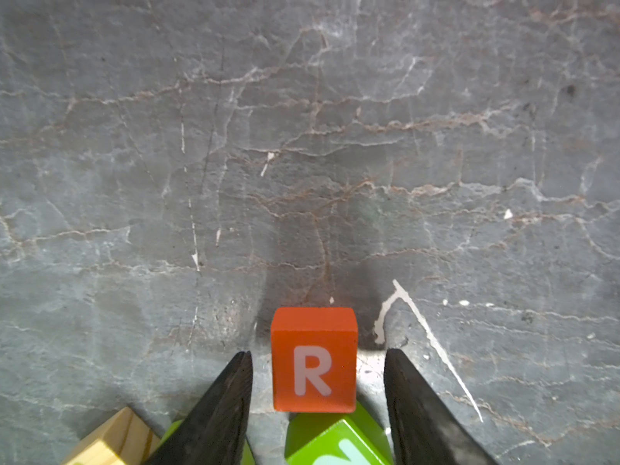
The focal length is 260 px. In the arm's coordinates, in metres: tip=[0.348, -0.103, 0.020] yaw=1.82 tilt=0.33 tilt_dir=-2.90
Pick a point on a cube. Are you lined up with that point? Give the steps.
Cube: pixel (123, 441)
Going straight down, the gripper lands at: (318, 368)
Offset right in the picture ≈ -0.075 m
Offset up in the picture ≈ -0.030 m
Picture right, in the arm's axes = (cos(yaw), sin(yaw)) = (cos(1.82), sin(1.82)) = (-0.247, 0.969)
Picture up, in the arm's axes = (-sin(yaw), cos(yaw)) = (-0.969, -0.247)
Move = offset right * picture right + offset up * picture up = -0.075 * (-0.247, 0.969) + (-0.030) * (-0.969, -0.247) = (0.048, -0.065) m
Target = tip + move = (0.348, -0.103) + (0.048, -0.065) = (0.396, -0.168) m
Length of the move = sqrt(0.048^2 + (-0.065)^2) = 0.081 m
Lined up (within 0.02 m)? 0.081 >= 0.02, so no
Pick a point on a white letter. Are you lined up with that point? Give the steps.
White letter: pixel (304, 351)
Going straight down, the gripper lands at: (318, 368)
Offset right in the picture ≈ -0.004 m
Offset up in the picture ≈ 0.012 m
Picture right, in the arm's axes = (cos(yaw), sin(yaw)) = (cos(1.82), sin(1.82)) = (-0.247, 0.969)
Picture up, in the arm's axes = (-sin(yaw), cos(yaw)) = (-0.969, -0.247)
Move = offset right * picture right + offset up * picture up = -0.004 * (-0.247, 0.969) + 0.012 * (-0.969, -0.247) = (-0.011, -0.007) m
Target = tip + move = (0.348, -0.103) + (-0.011, -0.007) = (0.337, -0.110) m
Length of the move = sqrt((-0.011)^2 + (-0.007)^2) = 0.013 m
Lined up (within 0.02 m)? 0.013 < 0.02, so yes
